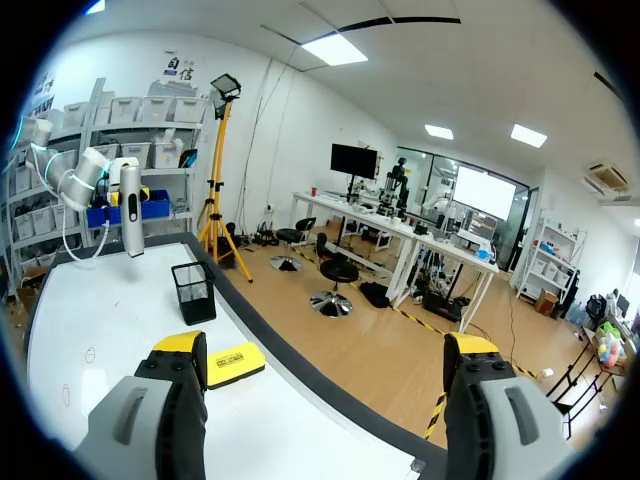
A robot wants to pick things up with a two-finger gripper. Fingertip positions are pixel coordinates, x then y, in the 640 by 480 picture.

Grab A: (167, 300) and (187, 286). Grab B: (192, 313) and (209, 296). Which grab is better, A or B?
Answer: A

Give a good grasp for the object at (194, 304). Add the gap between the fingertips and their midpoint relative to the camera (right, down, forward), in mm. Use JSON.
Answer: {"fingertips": [[172, 288], [214, 283]], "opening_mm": 90, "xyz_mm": [-253, 79, 342]}

